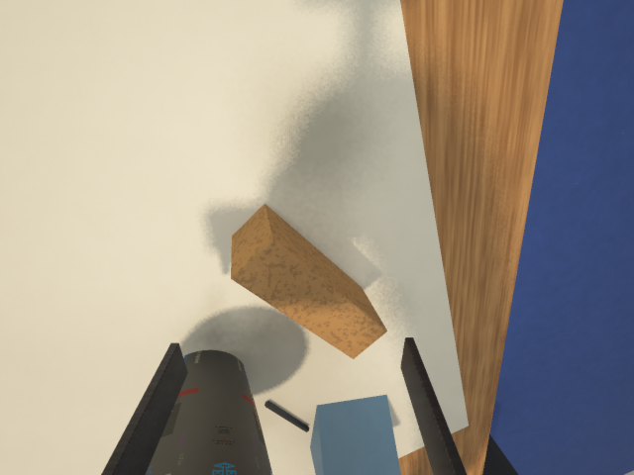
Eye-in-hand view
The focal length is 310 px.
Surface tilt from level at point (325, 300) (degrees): 0
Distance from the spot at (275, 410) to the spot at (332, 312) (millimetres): 133
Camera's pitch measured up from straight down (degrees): 31
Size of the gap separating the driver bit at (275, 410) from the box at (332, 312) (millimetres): 92
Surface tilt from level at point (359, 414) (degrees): 51
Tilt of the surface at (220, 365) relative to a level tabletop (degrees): 79
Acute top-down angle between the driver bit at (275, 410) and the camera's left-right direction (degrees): 56
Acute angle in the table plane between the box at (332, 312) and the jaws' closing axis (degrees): 49
